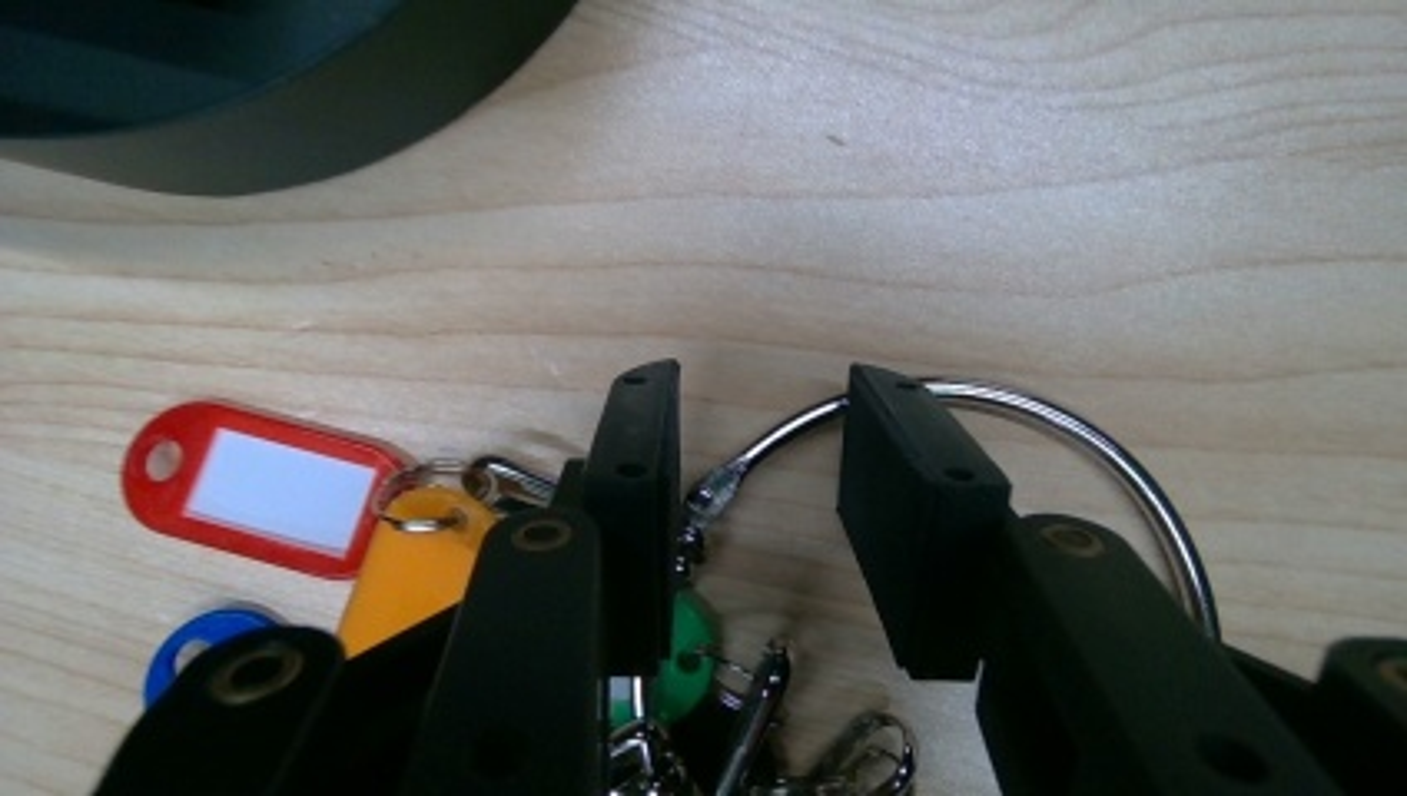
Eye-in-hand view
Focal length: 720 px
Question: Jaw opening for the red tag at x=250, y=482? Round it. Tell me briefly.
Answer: The red tag at x=250, y=482 is roughly 2 cm across.

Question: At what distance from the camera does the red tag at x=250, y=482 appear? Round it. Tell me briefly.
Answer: The red tag at x=250, y=482 lies at roughly 11 cm from the camera.

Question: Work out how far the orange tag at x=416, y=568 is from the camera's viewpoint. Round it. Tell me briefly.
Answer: The camera sees the orange tag at x=416, y=568 at a depth of 10 cm.

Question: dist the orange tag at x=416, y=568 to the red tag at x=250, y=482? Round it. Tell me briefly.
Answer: Between the orange tag at x=416, y=568 and the red tag at x=250, y=482, the distance is 3 cm.

